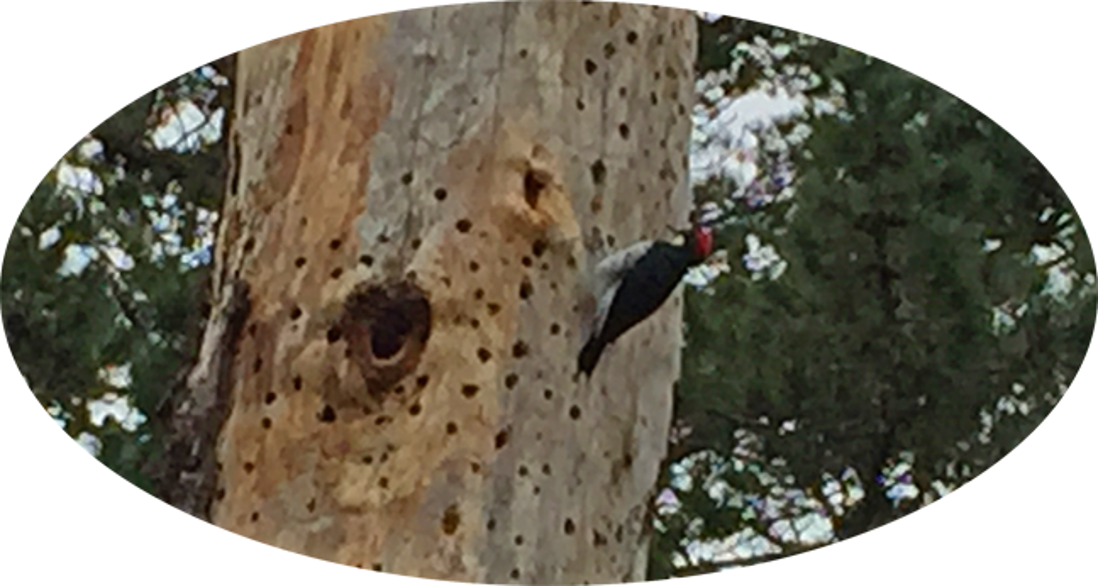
[request] Which has the larger distance to the camera, point column 749, row 266 or the acorn woodpecker?
[reply] Point column 749, row 266
[request] What's the range from the camera to the wood knot seen at column 385, row 332 in feet?
[reply] 10.0 feet
[request] Tell me if point column 270, row 417 is nearer to the camera than 20 feet. Write 1 for yes and 0 for no.
[reply] 1
[request] I want to know how far point column 575, row 160 is from the camera. In feet, please.
[reply] 10.3 feet
